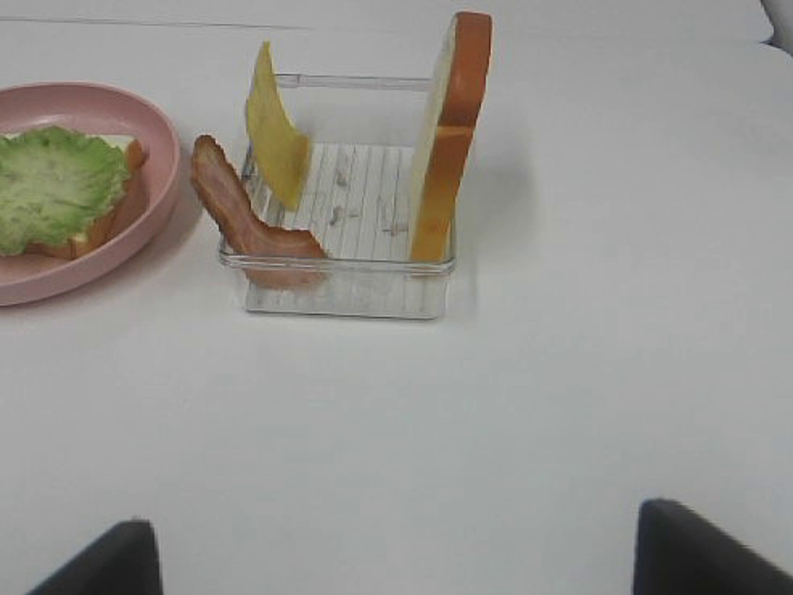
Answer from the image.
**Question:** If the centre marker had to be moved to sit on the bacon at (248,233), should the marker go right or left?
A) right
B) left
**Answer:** B)

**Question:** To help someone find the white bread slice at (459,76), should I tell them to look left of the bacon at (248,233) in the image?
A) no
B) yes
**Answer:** A)

